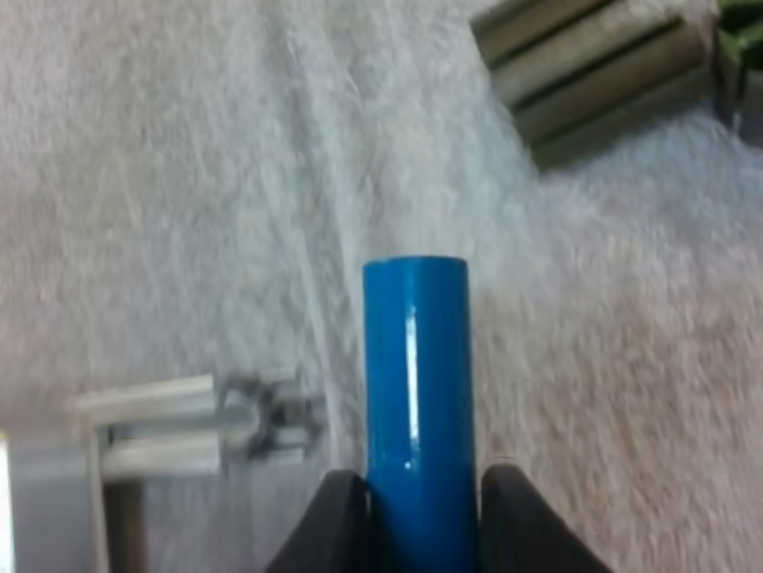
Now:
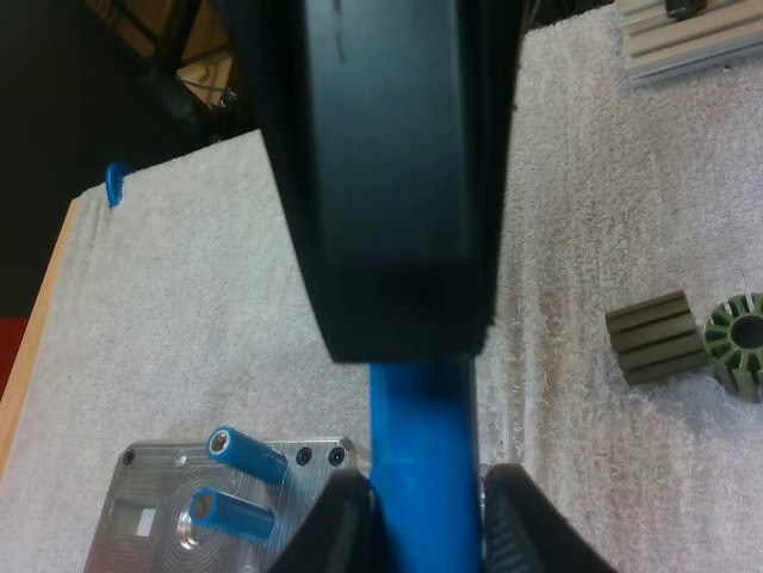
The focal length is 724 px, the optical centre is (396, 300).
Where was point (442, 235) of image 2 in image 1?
moved
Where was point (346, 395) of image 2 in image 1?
[14, 288]
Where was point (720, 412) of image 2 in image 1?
[738, 190]
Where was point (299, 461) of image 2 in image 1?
out of view
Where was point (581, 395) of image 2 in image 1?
[444, 207]
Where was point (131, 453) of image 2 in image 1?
out of view
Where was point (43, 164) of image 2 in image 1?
out of view
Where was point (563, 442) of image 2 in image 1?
hidden
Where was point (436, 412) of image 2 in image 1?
moved
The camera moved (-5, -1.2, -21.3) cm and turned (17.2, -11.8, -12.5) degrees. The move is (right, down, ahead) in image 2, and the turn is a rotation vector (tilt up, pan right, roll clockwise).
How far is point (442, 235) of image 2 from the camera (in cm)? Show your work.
In image 1: it moved, so can't triangulate
Depth by eye: about 9.8 cm
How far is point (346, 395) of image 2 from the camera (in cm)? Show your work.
In image 1: (14, 288)
Lens distortion: small
Without the rotation = (14, 288) rotated by (-17.2, 11.8, 12.5) degrees = (169, 438)
Parallax in x = 169 - 346 = -177 px
Pixels from centre = 169 - 396 = -227 px
Depth = (focal length * move right - pixels from centre * move ahead) / parallax = (724 * (-5) - (-227) * (-21.3)) / (-177) = (-3620 - 4835.1) / (-177) = -8455.1 / (-177) = 47.8 cm
